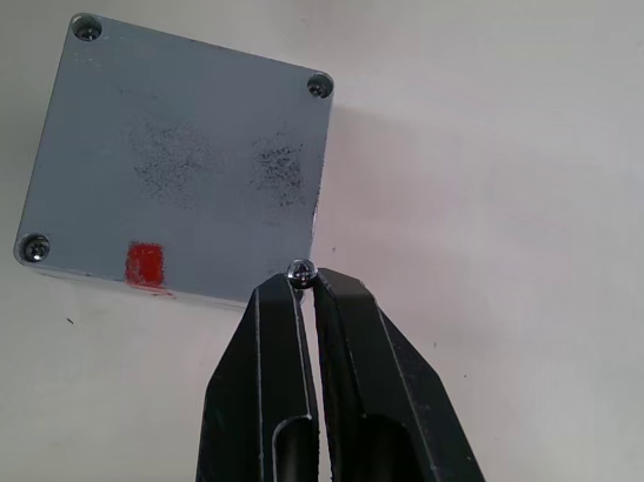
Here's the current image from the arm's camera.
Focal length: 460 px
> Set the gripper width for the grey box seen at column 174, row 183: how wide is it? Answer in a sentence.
From the image, the width of the grey box seen at column 174, row 183 is estimated at 0.077 meters.
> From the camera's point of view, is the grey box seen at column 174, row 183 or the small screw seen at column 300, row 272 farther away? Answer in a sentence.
Of the small screw seen at column 300, row 272 and the grey box seen at column 174, row 183, the more distant from the viewpoint is the grey box.
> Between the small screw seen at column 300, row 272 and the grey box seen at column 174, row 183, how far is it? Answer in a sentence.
As the crow flies, the grey box seen at column 174, row 183 to the small screw seen at column 300, row 272 is 0.047 meters.
